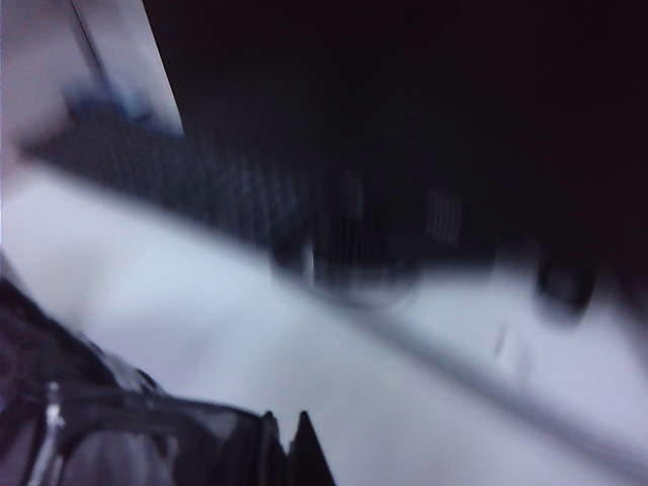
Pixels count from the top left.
depth of the spot at pixel x=609, y=356 32.5 centimeters
Need to know the nearer one: the spot at pixel x=628, y=50 or the spot at pixel x=318, y=83. the spot at pixel x=628, y=50
Tell me the distance between the spot at pixel x=609, y=356 and the spot at pixel x=318, y=83. 27.5 centimeters
Which is nearest the camera out of the spot at pixel x=162, y=292 and the spot at pixel x=405, y=186? the spot at pixel x=405, y=186
From where this photo was taken, how far away is the spot at pixel x=479, y=408? 30.6 centimeters
How far does the camera sit from the spot at pixel x=195, y=89? 39.1 centimeters
